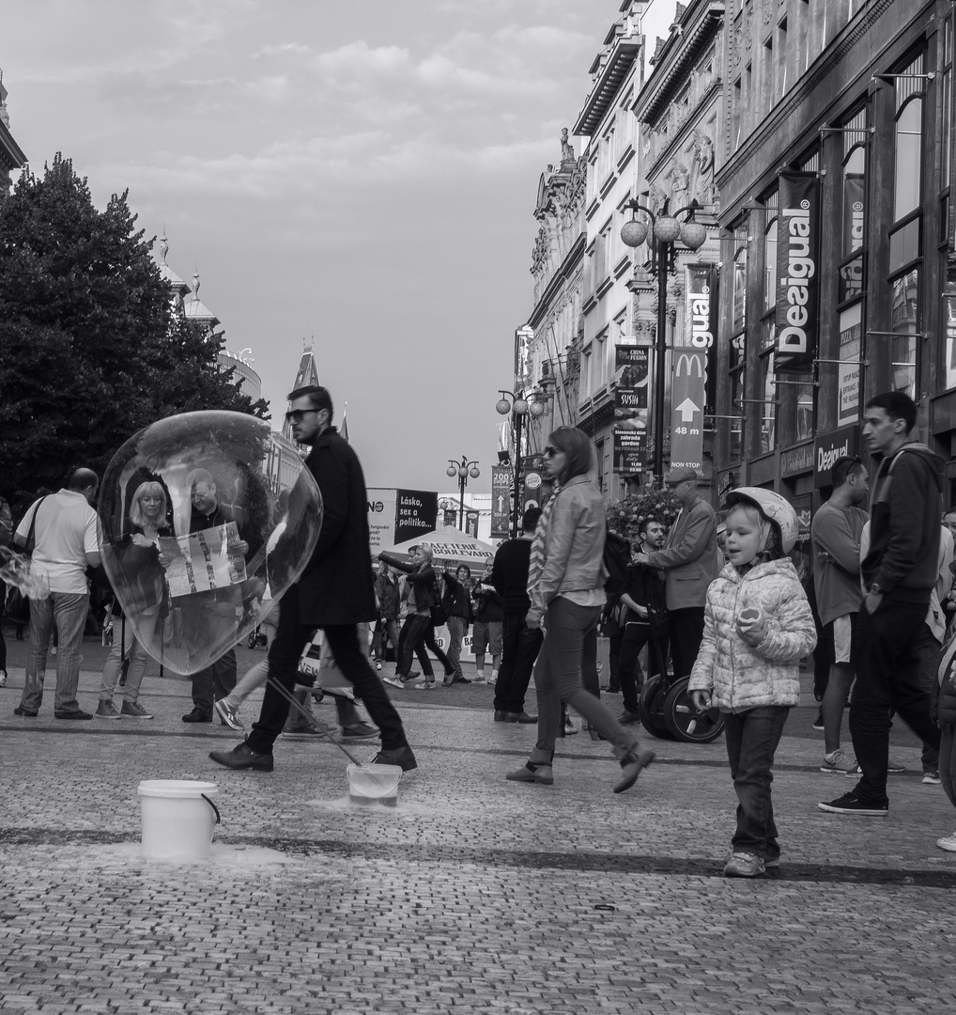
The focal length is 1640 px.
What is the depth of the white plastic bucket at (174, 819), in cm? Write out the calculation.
Edges: (141, 819), (219, 819)
Real size ≈ 26.7 cm
Apparent size = 219 - 141 = 78 px
Depth = focal length · real size / apparent size = 1640 · 26.7 / 78 = 561.4 cm
